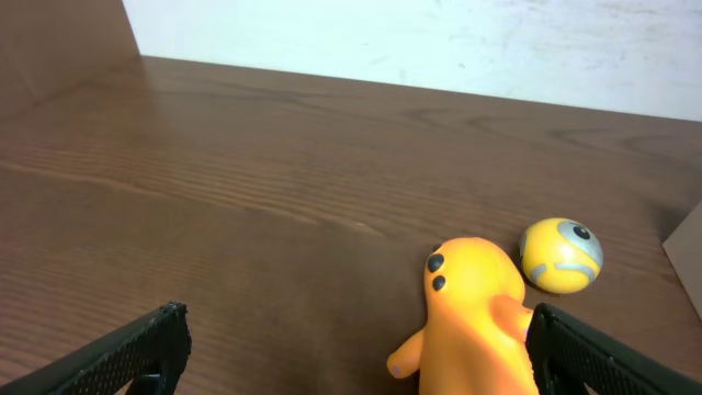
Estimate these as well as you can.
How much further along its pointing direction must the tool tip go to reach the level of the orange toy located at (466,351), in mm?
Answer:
That'd be 62 millimetres.
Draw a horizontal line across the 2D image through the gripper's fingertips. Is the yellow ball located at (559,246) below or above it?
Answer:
The yellow ball located at (559,246) appears above the gripper's fingertips in the 2D image.
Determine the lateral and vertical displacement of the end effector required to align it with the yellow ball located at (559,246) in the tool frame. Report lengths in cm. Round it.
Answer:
You'd move 15 centimetres to the right and 7 centimetres down.
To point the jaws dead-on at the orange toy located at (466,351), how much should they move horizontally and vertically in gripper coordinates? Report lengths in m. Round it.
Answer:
The in-plane displacement from the gripper axis to the orange toy located at (466,351) amounts to 0.06 metres to the right and 0.08 metres down.
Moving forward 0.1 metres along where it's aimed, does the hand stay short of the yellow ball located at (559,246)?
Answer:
yes
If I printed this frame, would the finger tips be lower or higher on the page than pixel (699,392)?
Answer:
In the frame, the finger tips appear higher than pixel (699,392).
